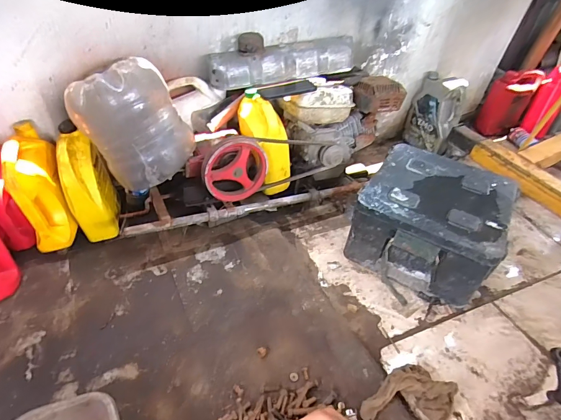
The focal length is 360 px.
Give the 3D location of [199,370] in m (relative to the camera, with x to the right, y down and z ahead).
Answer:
(-0.187, 0.369, 0.818)

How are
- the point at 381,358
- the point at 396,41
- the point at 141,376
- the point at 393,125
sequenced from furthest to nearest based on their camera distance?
the point at 393,125
the point at 396,41
the point at 381,358
the point at 141,376

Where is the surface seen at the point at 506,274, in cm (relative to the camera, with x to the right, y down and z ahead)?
(68.5, 19.7, 112.9)

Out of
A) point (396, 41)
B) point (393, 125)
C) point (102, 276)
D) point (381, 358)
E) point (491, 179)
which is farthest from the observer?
point (393, 125)

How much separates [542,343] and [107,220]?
121.2 centimetres

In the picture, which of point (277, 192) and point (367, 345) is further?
point (277, 192)

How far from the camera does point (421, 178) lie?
3.568ft

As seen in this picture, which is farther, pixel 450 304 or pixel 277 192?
pixel 277 192

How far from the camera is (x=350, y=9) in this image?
1174 mm

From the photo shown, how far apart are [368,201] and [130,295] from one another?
69.5cm

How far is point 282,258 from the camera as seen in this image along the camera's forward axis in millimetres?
1071

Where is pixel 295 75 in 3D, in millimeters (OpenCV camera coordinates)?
(43, -414, 1112)

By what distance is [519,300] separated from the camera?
106.3cm

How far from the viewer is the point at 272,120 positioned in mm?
1001

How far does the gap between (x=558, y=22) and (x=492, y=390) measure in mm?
1588

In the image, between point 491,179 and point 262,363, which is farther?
point 491,179

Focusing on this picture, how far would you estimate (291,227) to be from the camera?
121.8 cm

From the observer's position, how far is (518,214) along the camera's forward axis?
4.504ft

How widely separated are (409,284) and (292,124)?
2.012 feet

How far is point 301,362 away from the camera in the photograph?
0.858m

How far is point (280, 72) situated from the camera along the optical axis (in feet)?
3.585

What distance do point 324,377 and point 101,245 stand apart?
74.6cm

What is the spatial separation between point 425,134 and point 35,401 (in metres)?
1.560
